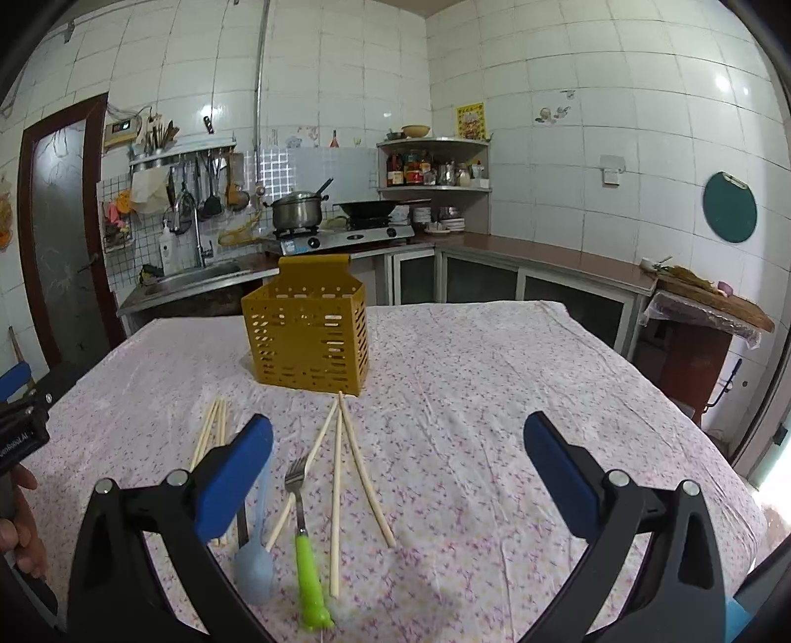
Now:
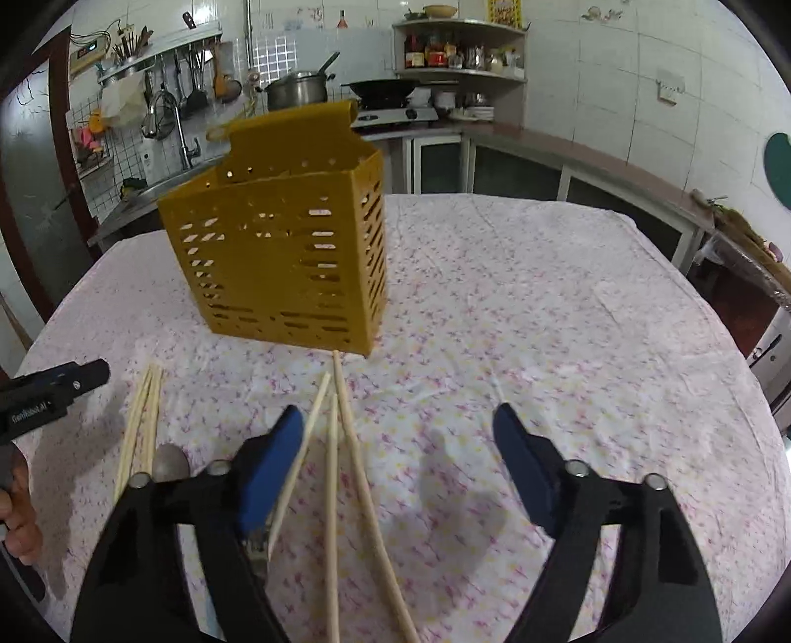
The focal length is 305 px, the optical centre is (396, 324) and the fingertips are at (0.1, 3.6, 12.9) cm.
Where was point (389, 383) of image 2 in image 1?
[369, 405]
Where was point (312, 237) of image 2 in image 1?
[328, 330]
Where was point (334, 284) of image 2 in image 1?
[340, 354]
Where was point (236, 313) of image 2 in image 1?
[280, 370]
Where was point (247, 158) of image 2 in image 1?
[289, 281]
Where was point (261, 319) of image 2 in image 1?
[297, 374]
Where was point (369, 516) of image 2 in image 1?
[358, 461]
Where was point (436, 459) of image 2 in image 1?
[394, 436]
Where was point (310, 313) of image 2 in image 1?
[326, 370]
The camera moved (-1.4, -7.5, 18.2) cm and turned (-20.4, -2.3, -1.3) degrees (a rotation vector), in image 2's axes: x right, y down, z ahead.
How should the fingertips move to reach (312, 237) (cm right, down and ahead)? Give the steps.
Same point in image 1: (328, 330)
Lens distortion: too large to triangulate
Estimated depth ~ 16.6 cm
Right of the camera ~ -4.8 cm
Down from the camera ~ -5.0 cm
From the fingertips = (right, down, depth) - fingertips = (-4.8, -5.0, 16.6) - (0.1, 3.6, 12.9) = (-4.9, -8.6, 3.7) cm
If I closed now, would that point be between the fingertips? no
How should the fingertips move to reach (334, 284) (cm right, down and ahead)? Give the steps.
Same point in image 1: (340, 354)
Lens distortion: small
With the camera's turn undone = (340, 354) rotated by (20.4, 2.3, 1.3) degrees = (352, 242)
Parallax in y = 242 - 284 = -42 px
Pixels from centre = 242 - 324 = -82 px
Depth = (focal length * move down - pixels from centre * move ahead) / parallax = (305 * (-7.5) - (-82) * 18.2) / (-42) = (-2287.5 - (-1492.4)) / (-42) = -795.1 / (-42) = 18.9 cm
Right of the camera = (x - centre x) * depth / focal length = (334 - 396) * 18.9 / 305 = -3.8 cm
Down from the camera = (y - centre y) * depth / focal length = (284 - 324) * 18.9 / 305 = -2.5 cm
From the fingertips = (right, down, depth) - fingertips = (-3.8, -2.5, 18.9) - (0.1, 3.6, 12.9) = (-3.9, -6.1, 6.0) cm
If I closed now, would that point be between the fingertips? no
